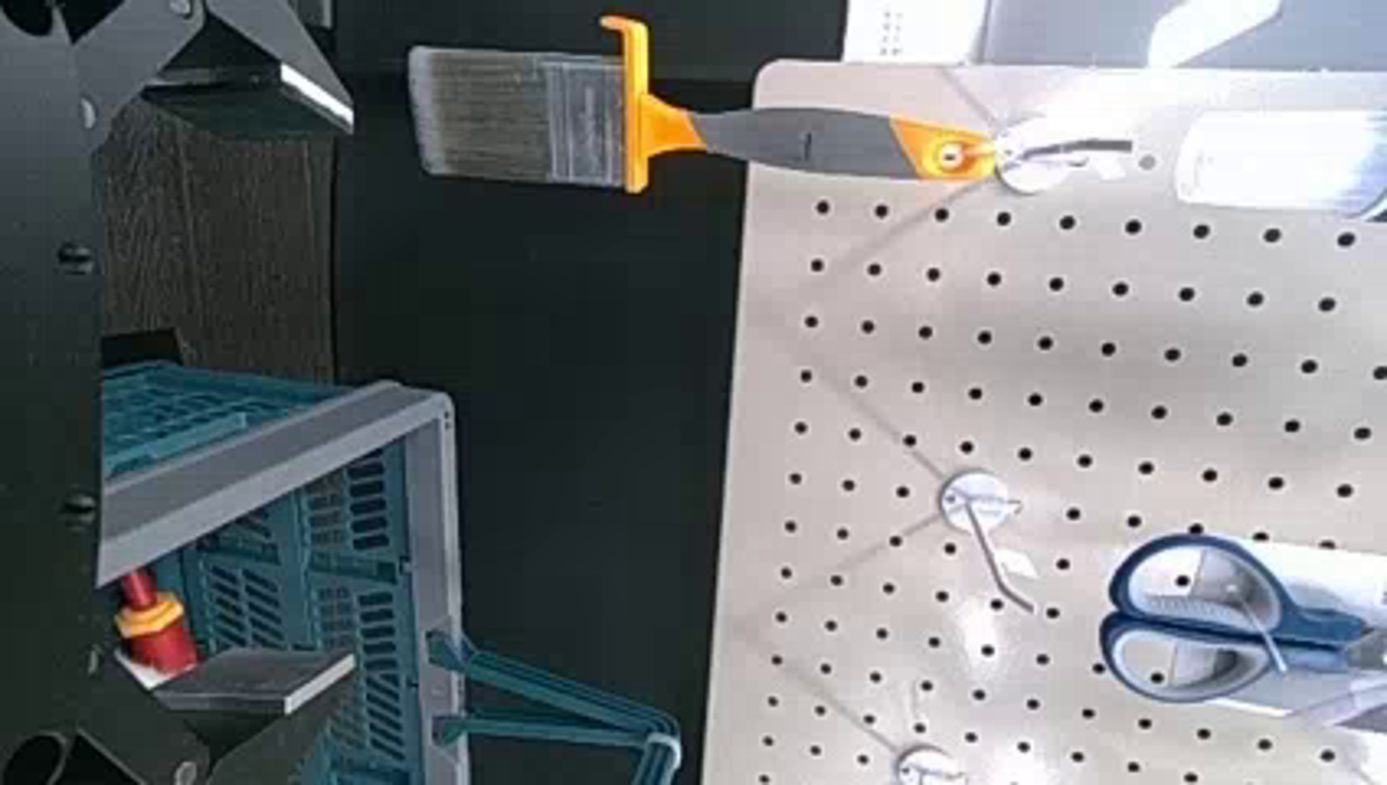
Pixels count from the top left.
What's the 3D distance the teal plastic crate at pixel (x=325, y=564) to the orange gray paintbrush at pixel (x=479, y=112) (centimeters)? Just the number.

22.1

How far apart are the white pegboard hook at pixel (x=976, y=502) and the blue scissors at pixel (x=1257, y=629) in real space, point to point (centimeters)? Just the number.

12.7

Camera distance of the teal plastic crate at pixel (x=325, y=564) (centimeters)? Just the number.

33.8

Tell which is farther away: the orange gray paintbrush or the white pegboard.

white pegboard

